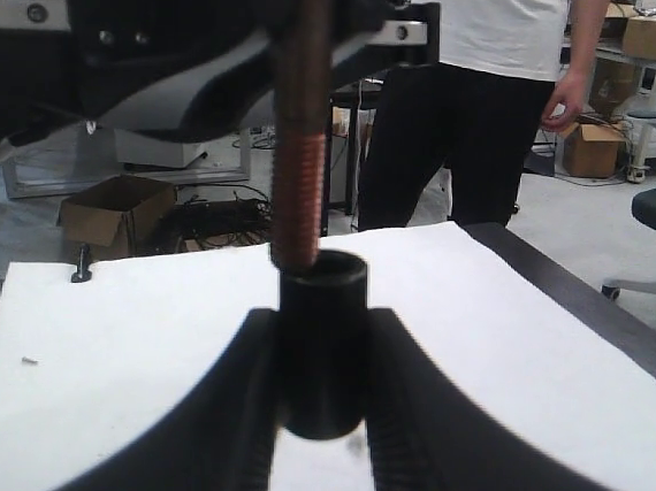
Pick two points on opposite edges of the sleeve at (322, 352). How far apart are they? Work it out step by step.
Physical size ≈ 3.6 cm
Edges: (317, 440), (328, 249)
Size in the image = √((328 − 317)² + (440 − 249)²) = 191 px
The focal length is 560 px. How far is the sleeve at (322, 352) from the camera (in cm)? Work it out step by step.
Distance = focal length × physical size / size in the image = 560 × 3.6 / 191 = 10.6 cm
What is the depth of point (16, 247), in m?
2.21
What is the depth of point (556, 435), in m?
0.46
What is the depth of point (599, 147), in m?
3.34
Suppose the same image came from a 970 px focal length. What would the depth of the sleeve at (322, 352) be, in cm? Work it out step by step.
Distance = focal length × physical size / size in the image = 970 × 3.6 / 191 = 18.3 cm
